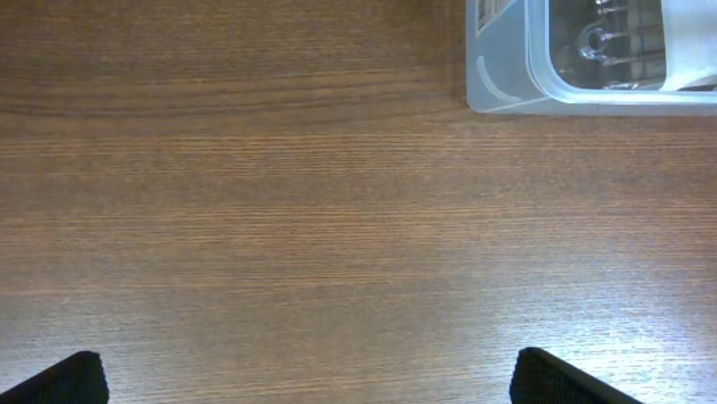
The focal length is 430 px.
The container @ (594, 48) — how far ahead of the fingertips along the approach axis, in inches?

8.8 in

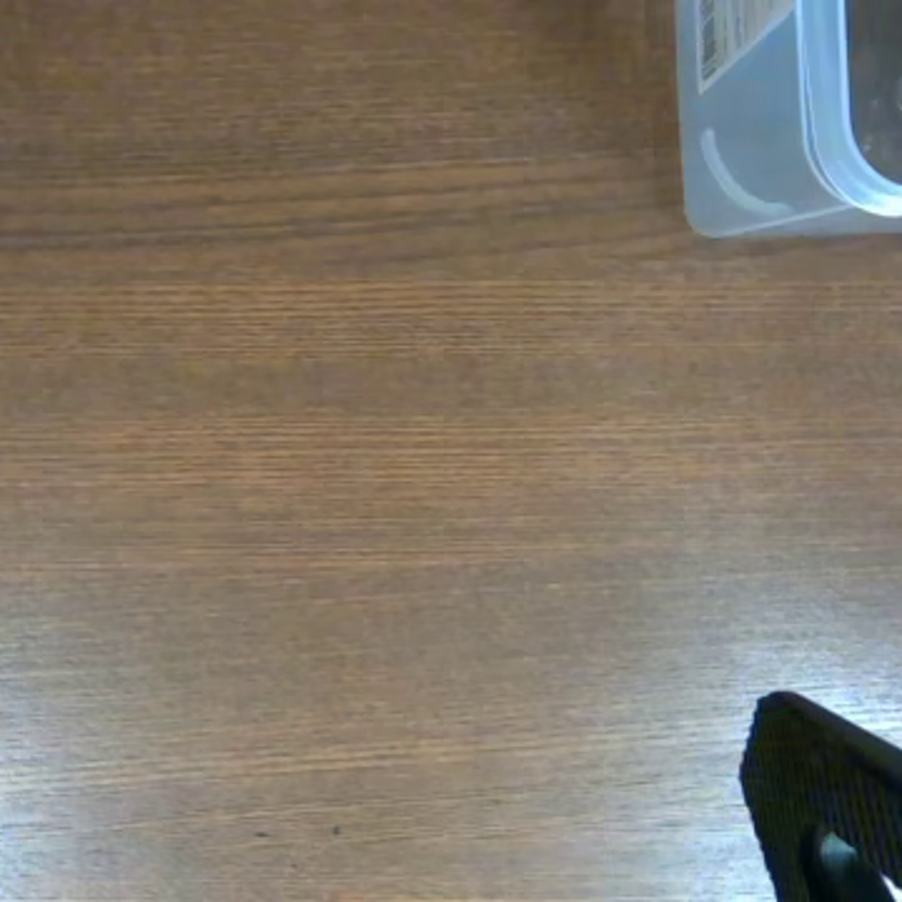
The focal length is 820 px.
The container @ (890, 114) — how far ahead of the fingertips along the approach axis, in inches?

8.8 in

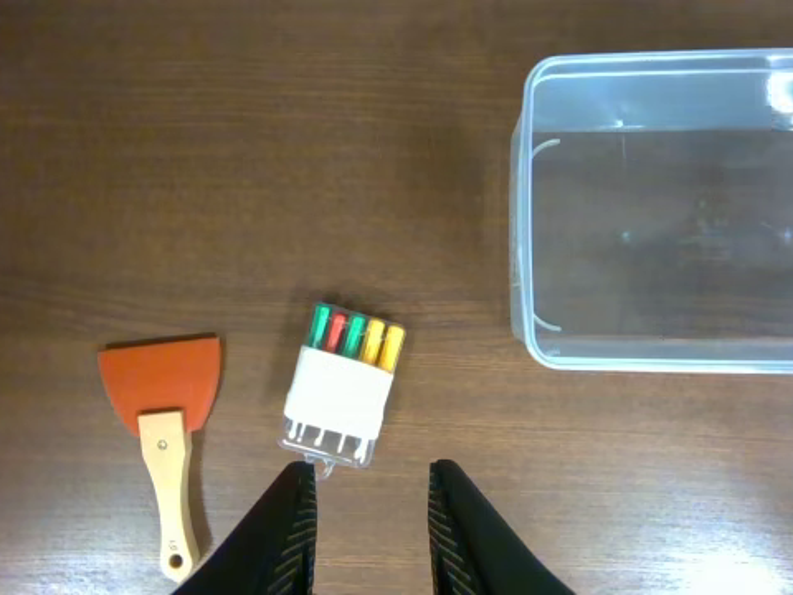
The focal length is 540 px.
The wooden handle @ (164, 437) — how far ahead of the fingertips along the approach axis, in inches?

9.7 in

